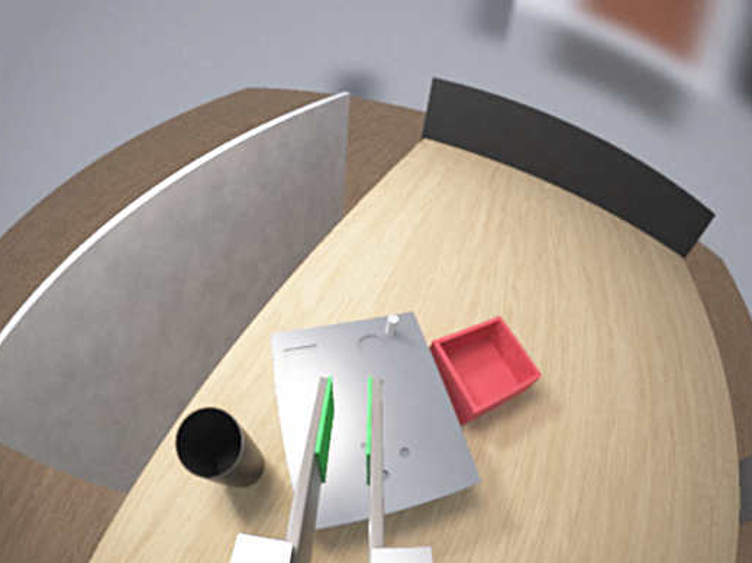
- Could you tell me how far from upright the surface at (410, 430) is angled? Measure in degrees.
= 90
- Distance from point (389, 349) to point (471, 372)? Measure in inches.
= 5.5
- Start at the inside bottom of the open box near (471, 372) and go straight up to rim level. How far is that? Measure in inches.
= 1.8
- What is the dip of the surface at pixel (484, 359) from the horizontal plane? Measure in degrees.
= 0
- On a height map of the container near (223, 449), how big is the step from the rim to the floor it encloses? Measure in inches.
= 4.0
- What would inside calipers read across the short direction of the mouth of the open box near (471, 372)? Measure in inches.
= 3.7
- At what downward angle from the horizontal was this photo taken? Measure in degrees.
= 47
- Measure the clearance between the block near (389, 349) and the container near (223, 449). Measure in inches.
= 1.3
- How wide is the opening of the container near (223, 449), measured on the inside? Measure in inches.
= 2.6
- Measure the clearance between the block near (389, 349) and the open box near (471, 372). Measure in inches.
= 0.6
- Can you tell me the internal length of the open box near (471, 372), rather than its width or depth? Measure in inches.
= 4.1
